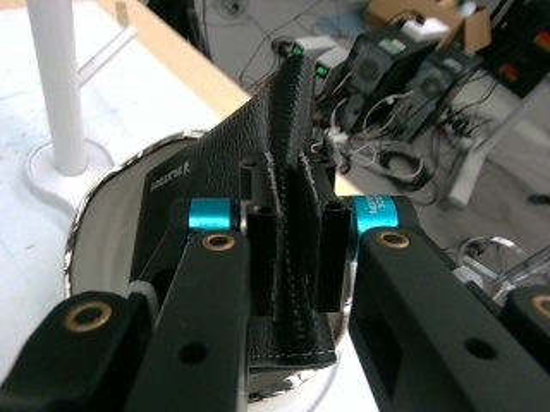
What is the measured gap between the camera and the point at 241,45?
174.0 centimetres

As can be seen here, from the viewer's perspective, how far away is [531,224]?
151.8cm

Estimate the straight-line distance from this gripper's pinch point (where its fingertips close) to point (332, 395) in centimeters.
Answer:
16.5

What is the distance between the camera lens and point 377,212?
9.1 cm

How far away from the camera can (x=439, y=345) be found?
5.2 centimetres

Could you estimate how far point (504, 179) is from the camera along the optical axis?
1.66m

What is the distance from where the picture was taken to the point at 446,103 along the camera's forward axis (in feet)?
5.01

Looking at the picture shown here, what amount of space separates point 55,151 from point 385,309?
246 millimetres

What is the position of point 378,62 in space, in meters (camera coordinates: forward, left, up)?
(1.320, -0.361, 0.501)

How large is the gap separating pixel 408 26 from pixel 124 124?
1410 mm

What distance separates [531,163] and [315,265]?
2.10 meters

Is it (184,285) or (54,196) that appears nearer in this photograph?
(184,285)

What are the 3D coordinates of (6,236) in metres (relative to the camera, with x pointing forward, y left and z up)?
(0.226, 0.171, -0.019)

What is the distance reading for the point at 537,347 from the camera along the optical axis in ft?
0.19

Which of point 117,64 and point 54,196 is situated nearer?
point 54,196

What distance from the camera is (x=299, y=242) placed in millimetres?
108

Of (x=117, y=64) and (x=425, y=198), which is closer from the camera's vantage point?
(x=117, y=64)

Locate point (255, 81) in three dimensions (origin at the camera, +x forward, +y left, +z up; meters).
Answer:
(1.604, 0.087, 0.537)

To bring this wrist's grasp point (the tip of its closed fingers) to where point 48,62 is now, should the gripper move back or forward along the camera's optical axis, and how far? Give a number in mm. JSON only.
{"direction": "forward", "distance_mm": 80}

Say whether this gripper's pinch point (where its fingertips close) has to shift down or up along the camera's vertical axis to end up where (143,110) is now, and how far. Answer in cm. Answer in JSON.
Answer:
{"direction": "up", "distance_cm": 9.4}

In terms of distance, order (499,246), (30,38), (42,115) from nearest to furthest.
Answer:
(42,115) < (30,38) < (499,246)

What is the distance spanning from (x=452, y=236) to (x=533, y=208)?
0.52m

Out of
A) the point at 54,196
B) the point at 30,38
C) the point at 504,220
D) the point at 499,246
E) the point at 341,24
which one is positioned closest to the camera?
the point at 54,196

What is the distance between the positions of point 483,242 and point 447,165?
1.386ft

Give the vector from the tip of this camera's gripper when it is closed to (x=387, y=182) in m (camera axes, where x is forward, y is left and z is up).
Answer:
(1.325, -0.421, 0.094)

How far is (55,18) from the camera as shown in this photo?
179 mm

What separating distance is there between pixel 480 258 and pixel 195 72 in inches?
47.51
